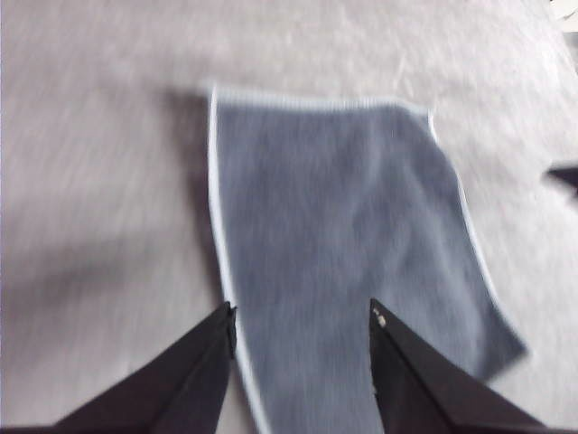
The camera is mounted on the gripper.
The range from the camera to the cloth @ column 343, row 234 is 261 mm.
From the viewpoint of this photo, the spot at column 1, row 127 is 164 mm away.
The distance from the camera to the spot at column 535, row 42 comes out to 629 mm.
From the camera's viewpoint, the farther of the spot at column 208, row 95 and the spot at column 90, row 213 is the spot at column 208, row 95.
